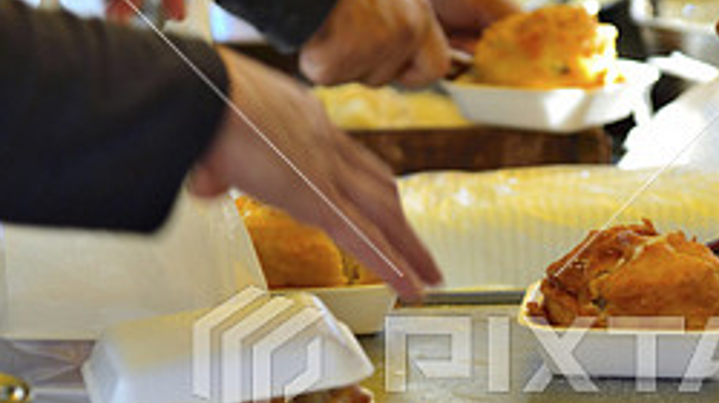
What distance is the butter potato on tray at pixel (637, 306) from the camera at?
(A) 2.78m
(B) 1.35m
B
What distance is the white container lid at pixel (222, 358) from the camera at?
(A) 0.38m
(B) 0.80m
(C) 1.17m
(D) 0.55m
C
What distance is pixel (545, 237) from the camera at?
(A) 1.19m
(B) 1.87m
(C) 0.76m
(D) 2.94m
B
